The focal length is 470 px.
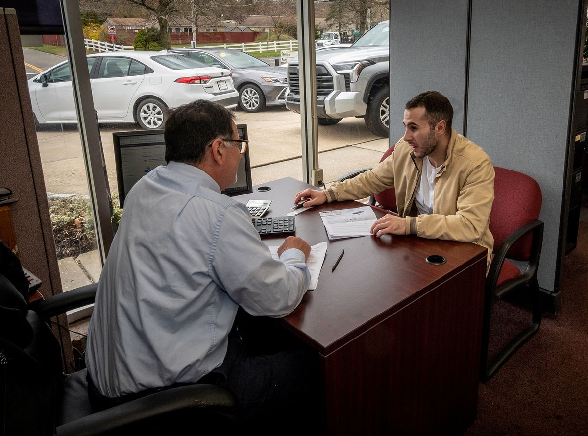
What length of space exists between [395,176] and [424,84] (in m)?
0.88

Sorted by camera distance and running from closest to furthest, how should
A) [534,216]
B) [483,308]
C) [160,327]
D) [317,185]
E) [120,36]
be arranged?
1. [160,327]
2. [483,308]
3. [534,216]
4. [120,36]
5. [317,185]

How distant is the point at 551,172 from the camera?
239cm

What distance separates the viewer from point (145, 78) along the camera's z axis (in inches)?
116

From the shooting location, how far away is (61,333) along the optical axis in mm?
2117

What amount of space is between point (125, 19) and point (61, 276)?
1.54 m

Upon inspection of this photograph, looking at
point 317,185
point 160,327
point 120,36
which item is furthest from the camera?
point 317,185

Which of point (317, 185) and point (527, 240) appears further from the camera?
point (317, 185)

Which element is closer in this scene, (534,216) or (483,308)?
(483,308)

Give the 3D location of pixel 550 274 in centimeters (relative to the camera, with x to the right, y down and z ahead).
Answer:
(138, 31, 255)

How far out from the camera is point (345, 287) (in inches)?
57.8

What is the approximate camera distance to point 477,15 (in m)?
2.52

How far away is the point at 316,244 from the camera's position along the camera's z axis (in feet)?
5.89

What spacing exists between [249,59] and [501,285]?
243 centimetres

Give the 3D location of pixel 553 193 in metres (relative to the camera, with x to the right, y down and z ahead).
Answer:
(1.33, -0.12, 2.41)

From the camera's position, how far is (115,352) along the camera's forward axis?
122cm

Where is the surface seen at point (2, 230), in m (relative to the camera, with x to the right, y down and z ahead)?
(-1.13, 0.05, 1.84)

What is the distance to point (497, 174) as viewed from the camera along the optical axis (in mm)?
2260

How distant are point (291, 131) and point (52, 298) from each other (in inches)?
110

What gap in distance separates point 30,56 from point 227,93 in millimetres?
1341

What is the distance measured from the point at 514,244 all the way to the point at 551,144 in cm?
61

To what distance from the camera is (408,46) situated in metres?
2.92

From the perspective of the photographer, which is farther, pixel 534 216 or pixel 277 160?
pixel 277 160
